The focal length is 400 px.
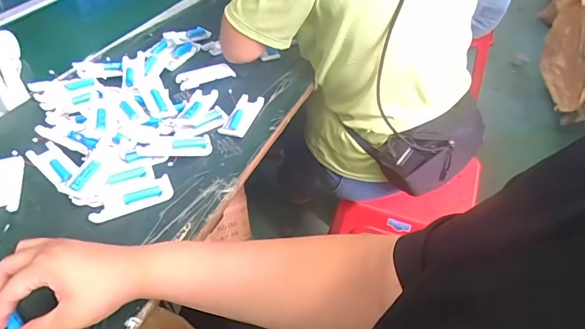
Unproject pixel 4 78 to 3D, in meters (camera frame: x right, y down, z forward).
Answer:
(-0.449, -0.133, 0.624)

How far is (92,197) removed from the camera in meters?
0.523

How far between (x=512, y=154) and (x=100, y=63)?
164.3 cm

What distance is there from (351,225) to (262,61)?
0.420 meters

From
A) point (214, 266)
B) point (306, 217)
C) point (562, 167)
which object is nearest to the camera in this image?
point (562, 167)

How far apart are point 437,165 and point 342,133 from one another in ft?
0.627

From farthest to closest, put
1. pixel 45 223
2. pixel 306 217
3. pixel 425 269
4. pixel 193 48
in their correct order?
pixel 306 217
pixel 193 48
pixel 45 223
pixel 425 269

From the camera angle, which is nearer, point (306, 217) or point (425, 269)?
point (425, 269)

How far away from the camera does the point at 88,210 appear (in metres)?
0.513

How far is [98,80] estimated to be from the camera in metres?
0.714

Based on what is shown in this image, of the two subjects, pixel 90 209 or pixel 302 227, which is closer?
pixel 90 209

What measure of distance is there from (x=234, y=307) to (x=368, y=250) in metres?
0.152

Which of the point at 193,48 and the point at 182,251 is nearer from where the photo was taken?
the point at 182,251

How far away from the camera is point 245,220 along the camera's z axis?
1330 millimetres

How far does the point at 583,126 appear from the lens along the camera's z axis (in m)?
1.682

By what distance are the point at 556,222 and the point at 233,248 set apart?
11.54 inches

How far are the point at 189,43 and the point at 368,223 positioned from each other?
555 mm

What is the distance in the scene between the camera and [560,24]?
1851 millimetres

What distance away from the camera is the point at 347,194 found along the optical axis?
885mm

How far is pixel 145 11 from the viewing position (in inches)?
53.11

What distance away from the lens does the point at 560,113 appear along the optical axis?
1751 mm

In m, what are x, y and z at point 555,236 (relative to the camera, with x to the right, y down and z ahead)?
(0.166, 0.046, 0.253)

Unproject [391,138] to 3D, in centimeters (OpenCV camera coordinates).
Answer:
(17.9, -4.7, 72.5)
